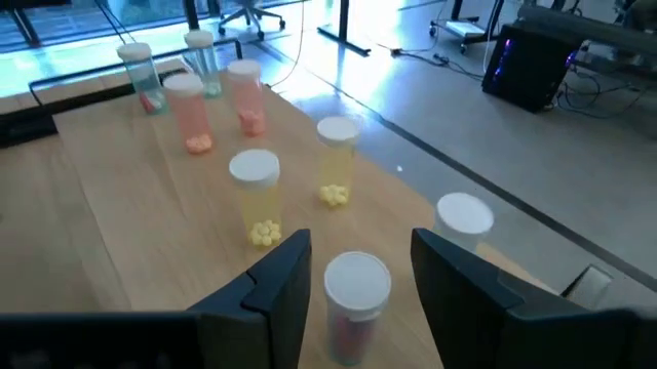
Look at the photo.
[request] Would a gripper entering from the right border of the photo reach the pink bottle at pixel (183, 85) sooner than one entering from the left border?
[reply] no
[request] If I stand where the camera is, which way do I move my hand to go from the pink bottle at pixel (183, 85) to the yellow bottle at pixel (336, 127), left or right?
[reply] right
